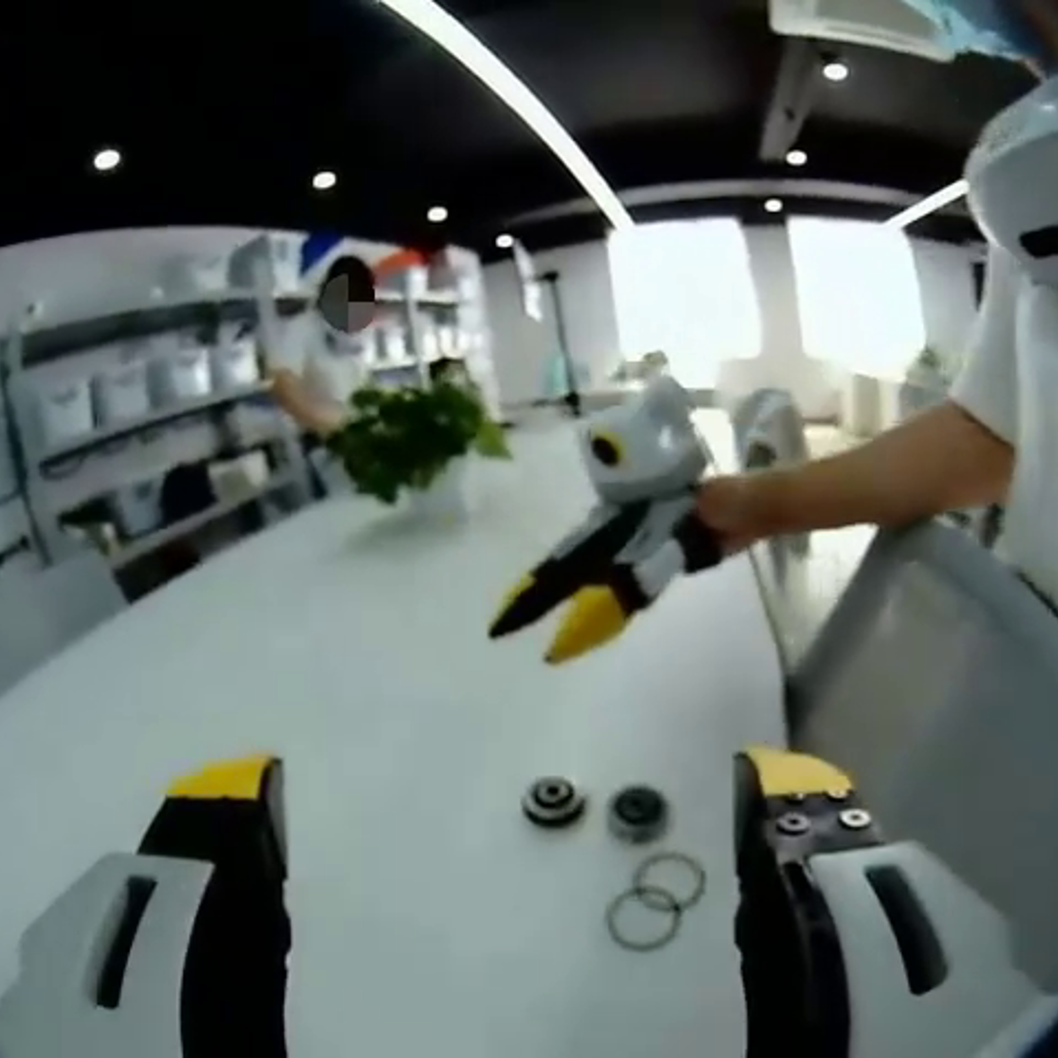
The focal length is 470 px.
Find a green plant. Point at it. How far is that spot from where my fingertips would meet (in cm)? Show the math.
Where the fingertips would meet: at (511, 760), depth ≈ 11.6 cm
Green plant: at (400, 439), depth ≈ 84.2 cm
Ahead = object depth − fingertip depth = 84.2 − 11.6 = 72.6 cm
Right of the fingertips ≈ -18.5 cm
Down from the fingertips ≈ -24.7 cm
Straight-line distance = √(ahead² + right² + down²) = √(72.6² + (-18.5)² + (-24.7)²) = 78.9 cm
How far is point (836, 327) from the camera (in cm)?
370.3
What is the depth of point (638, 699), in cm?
38.7
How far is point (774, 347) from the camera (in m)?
4.133
